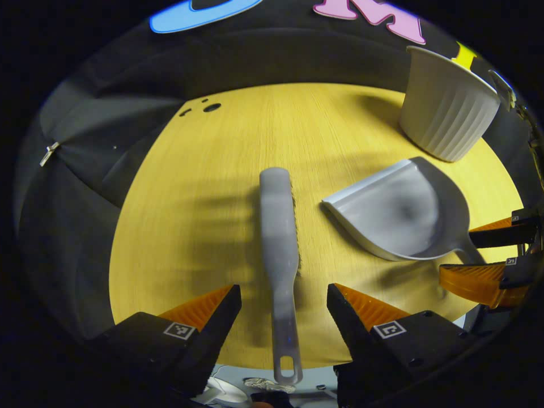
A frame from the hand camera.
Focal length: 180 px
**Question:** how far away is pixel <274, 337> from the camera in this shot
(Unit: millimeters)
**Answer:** 94 mm

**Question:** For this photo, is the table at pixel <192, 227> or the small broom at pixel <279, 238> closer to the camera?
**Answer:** the small broom

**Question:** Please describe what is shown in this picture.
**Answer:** A wide-angle view shows a grey hand brush, a grey dustpan and a ridged container on a light wooden surface, with gripper fingers with orange parts at the edges and colourful letters on a dark background.

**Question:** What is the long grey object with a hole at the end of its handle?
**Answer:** A small hand brush

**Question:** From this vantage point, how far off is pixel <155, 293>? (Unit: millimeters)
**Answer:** 182 mm

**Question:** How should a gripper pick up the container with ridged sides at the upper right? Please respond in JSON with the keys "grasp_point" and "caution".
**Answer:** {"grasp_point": "the rim or the side wall", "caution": "grip gently so that the container is not deformed or tipped over"}

